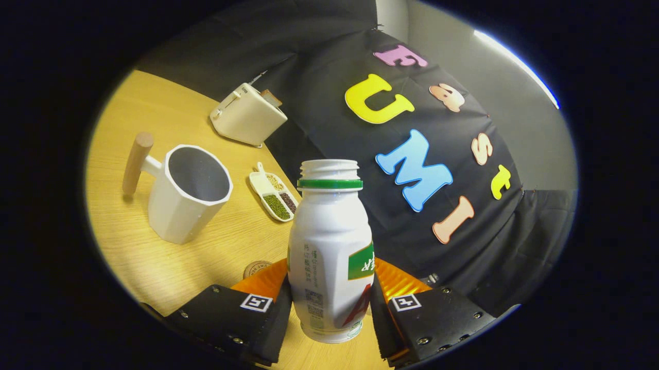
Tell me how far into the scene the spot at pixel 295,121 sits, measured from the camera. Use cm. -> 68.0
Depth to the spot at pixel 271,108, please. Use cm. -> 38.3
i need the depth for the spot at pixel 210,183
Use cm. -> 14.4
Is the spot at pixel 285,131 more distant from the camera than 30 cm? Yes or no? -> Yes.
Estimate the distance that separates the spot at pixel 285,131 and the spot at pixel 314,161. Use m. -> 0.697
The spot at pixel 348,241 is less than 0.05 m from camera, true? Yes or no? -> No.
